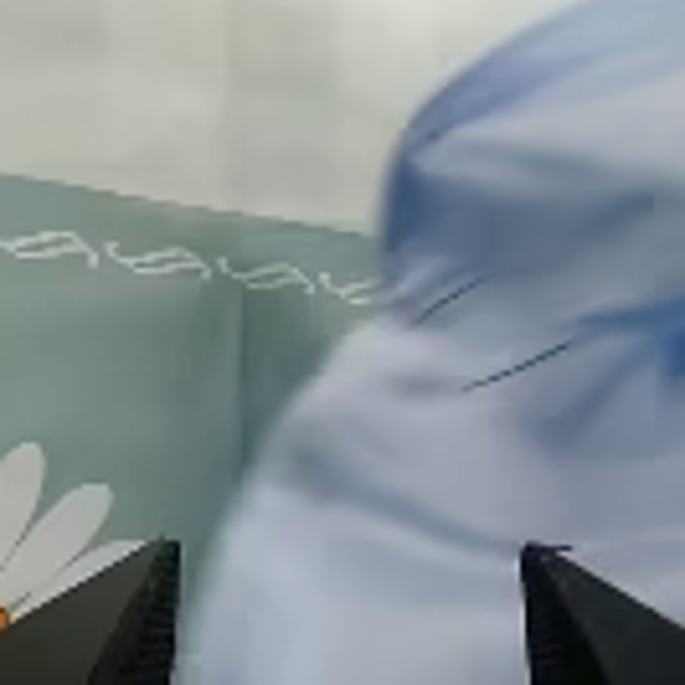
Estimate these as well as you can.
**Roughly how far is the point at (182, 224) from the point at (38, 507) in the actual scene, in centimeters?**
9.5

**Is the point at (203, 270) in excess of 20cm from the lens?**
Yes.

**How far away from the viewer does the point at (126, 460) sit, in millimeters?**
345

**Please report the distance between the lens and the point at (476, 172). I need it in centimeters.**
42.3

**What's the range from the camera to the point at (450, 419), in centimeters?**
39.9

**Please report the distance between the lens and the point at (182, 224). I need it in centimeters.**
37.0

